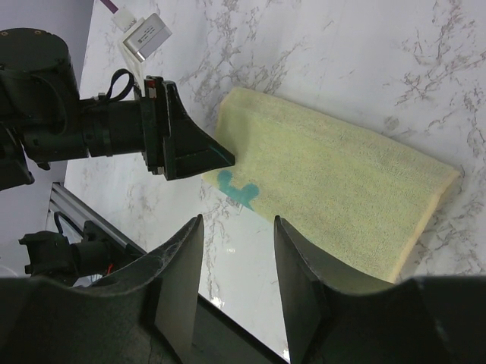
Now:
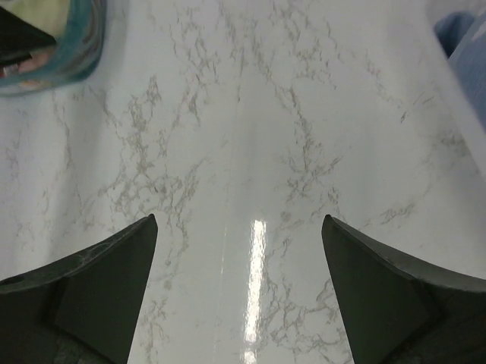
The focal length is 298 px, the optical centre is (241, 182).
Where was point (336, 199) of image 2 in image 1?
[476, 106]
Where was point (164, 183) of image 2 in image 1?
[248, 72]
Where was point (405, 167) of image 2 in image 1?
out of view
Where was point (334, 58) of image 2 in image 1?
out of view
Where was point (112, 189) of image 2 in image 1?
[194, 77]
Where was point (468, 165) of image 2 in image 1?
out of view
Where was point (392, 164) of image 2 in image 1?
out of view
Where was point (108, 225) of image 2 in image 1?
hidden
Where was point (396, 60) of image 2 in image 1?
out of view
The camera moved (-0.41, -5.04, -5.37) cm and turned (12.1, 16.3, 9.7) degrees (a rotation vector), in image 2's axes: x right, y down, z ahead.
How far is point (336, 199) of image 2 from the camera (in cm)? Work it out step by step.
Match in image 1: (476, 106)
Lens distortion: small
Corrected for the turn = (476, 106) rotated by (-12.1, -16.3, -9.7) degrees = (348, 152)
Shift in y = 152 − 199 = -47 px
Pixels from centre = 152 − 182 = -30 px
Depth = (focal length × move down − pixels from centre × move ahead) / shift = (298 × (-5.04) − (-30) × (-5.37)) / (-47) = (-1501.92 − 161.1) / (-47) = -1663.02 / (-47) = 35.4 cm
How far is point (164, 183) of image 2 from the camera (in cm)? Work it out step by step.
Match in image 1: (248, 72)
Lens distortion: small
Corrected for the turn = (248, 72) rotated by (-12.1, -16.3, -9.7) degrees = (150, 144)
Shift in y = 144 − 183 = -39 px
Pixels from centre = 144 − 182 = -38 px
Depth = (focal length × move down − pixels from centre × move ahead) / shift = (298 × (-5.04) − (-38) × (-5.37)) / (-39) = (-1501.92 − 204.06) / (-39) = -1705.98 / (-39) = 43.7 cm
